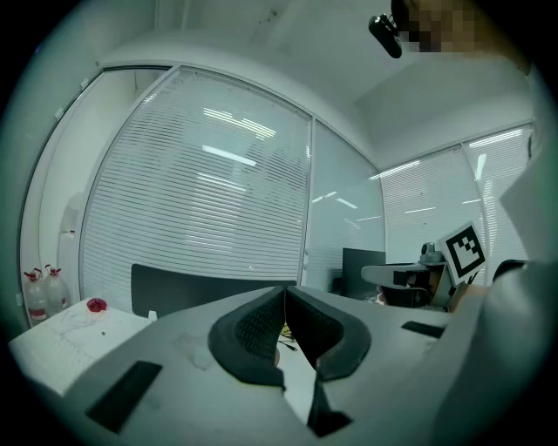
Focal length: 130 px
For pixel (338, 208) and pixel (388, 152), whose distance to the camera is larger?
pixel (388, 152)
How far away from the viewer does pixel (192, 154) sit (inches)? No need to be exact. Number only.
21
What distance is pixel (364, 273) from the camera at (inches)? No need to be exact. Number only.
8
